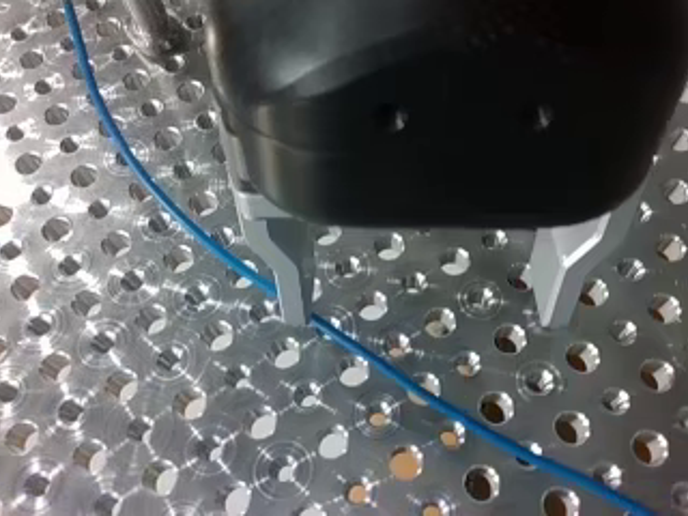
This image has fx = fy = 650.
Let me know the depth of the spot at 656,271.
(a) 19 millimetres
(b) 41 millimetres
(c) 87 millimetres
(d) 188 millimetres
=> d
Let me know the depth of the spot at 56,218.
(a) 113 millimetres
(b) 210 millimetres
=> b
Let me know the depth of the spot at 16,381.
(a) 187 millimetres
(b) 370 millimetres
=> a
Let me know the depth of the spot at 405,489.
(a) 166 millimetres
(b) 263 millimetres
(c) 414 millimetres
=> a
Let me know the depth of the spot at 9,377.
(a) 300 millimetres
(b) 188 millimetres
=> b
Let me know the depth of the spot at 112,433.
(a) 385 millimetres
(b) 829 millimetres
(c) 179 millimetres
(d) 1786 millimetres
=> c
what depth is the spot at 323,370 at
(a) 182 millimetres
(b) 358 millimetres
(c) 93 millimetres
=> a
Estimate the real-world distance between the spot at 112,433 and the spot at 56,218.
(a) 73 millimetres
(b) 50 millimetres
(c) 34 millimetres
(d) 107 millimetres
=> a
